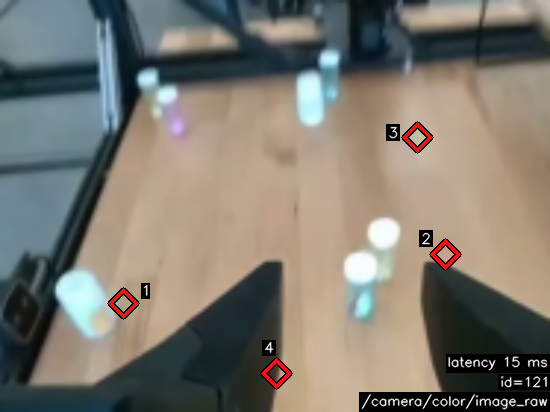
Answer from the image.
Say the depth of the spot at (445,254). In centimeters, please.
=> about 46.9 cm
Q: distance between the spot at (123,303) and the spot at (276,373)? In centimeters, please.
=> about 42.5 cm
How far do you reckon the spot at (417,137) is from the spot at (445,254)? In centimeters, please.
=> about 18.9 cm
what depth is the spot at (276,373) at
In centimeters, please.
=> about 9.2 cm
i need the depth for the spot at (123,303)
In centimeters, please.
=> about 48.7 cm
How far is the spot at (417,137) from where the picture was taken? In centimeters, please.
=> about 60.3 cm
